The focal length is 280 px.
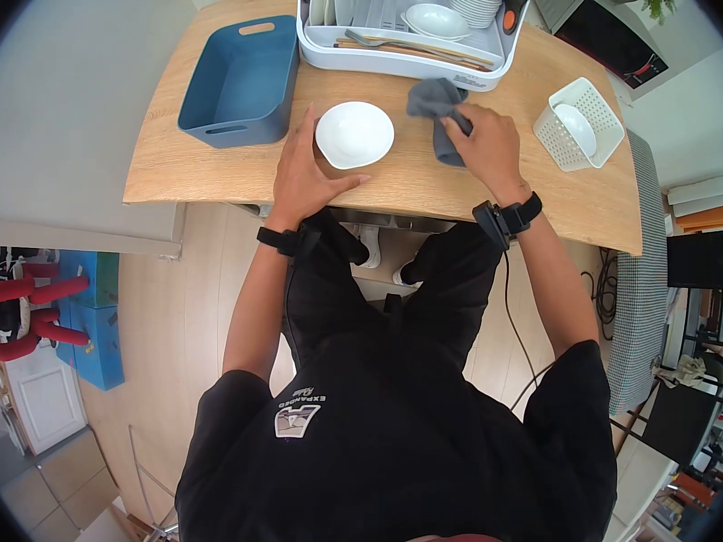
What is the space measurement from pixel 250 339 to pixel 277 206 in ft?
0.615

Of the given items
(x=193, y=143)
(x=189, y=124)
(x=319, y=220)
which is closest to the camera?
(x=189, y=124)

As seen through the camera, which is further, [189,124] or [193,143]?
[193,143]

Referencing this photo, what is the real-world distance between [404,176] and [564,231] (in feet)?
1.061

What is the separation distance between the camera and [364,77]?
413 mm

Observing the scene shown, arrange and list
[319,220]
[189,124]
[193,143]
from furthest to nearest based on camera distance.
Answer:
1. [319,220]
2. [193,143]
3. [189,124]

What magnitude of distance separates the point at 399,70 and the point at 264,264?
38.4cm

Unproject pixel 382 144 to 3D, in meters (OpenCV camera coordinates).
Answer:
(0.029, -0.181, 0.370)

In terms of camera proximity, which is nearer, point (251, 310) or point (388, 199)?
point (251, 310)

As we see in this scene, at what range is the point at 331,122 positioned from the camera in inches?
14.45

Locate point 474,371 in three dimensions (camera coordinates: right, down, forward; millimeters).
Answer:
(502, 449, 1109)

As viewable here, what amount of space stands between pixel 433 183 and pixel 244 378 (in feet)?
1.318

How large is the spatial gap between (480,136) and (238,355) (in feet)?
1.407

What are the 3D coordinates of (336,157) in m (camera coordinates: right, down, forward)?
(-0.036, -0.163, 0.376)

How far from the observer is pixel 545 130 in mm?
378

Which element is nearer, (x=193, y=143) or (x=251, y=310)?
(x=251, y=310)

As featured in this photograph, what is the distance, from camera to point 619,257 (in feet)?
2.976

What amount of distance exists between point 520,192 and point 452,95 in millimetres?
213

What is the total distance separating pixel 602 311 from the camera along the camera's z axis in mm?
1144

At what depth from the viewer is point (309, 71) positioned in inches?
16.06

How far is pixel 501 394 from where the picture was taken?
1097 mm

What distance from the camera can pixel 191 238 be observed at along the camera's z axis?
3.815ft

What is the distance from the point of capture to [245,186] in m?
0.412
